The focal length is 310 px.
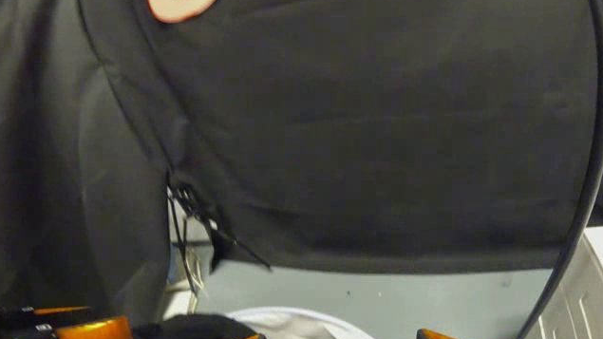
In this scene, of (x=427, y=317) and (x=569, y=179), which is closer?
(x=569, y=179)

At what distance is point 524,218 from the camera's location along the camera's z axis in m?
0.858

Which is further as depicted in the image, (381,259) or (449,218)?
(381,259)

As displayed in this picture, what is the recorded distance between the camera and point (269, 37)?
2.447 feet

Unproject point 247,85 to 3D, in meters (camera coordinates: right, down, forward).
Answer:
(-0.161, -0.279, 0.851)

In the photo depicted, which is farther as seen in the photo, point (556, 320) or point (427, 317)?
point (427, 317)

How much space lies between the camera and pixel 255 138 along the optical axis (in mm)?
953

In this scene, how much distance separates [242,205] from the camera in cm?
113.6

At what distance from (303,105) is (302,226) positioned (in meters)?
0.532

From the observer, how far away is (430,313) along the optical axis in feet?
3.010

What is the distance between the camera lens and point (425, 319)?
903 millimetres

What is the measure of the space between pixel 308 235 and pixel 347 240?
0.153 metres

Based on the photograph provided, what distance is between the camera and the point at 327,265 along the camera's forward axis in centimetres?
117.2

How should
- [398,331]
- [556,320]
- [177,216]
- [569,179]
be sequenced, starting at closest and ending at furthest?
1. [556,320]
2. [569,179]
3. [398,331]
4. [177,216]

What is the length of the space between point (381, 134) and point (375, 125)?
34mm

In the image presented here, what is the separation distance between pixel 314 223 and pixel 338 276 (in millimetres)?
285

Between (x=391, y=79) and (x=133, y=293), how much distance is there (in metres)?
1.219

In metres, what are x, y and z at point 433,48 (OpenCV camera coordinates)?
(0.318, -0.353, 0.654)

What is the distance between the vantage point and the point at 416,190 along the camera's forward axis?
91.5 cm

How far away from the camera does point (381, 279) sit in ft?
3.603

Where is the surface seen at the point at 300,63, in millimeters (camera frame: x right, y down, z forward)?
(-8, -325, 771)

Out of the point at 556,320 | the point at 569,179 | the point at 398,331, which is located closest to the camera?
the point at 556,320

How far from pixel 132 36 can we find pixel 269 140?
66.6 cm
